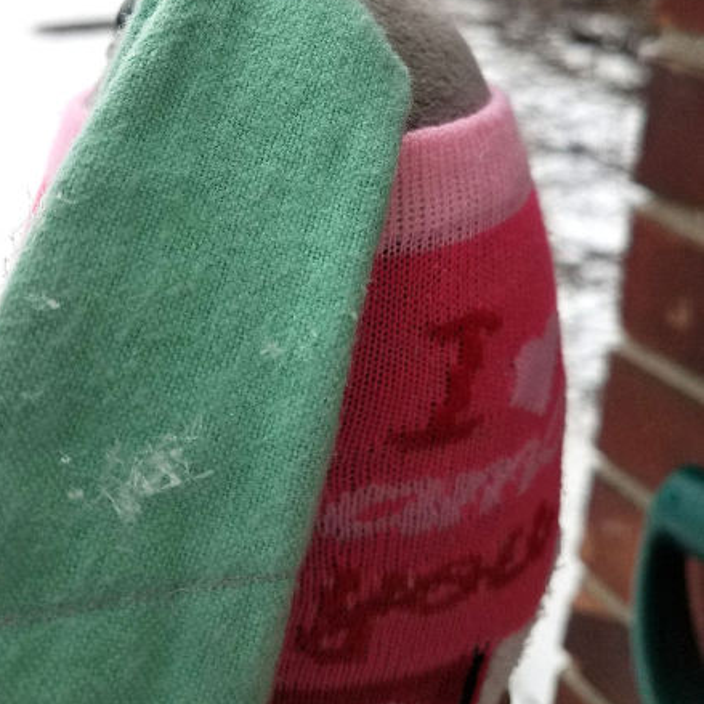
The depth of the red brick at (613, 538) is 69 cm.
